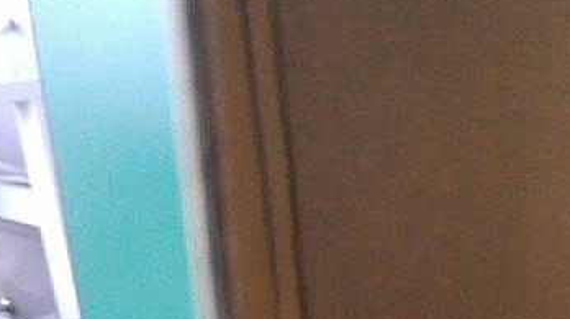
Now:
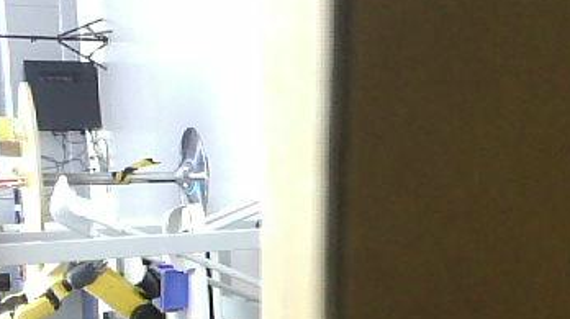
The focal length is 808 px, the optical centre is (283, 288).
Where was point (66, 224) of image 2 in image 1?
out of view
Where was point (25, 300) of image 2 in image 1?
out of view
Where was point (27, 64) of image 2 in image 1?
out of view
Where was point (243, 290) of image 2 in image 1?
out of view
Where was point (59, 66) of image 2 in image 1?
out of view
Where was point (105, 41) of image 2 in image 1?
out of view
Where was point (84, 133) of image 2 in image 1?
out of view
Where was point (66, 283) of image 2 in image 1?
out of view
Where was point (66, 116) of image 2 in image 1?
out of view
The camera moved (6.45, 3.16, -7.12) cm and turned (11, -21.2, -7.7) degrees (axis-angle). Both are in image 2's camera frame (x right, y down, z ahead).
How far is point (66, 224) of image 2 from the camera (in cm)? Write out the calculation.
Match in image 1: out of view, so can't triangulate
Estimated depth ≈ 243.9 cm
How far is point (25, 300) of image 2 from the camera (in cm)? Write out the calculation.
Match in image 1: out of view, so can't triangulate
Estimated depth ≈ 386.5 cm
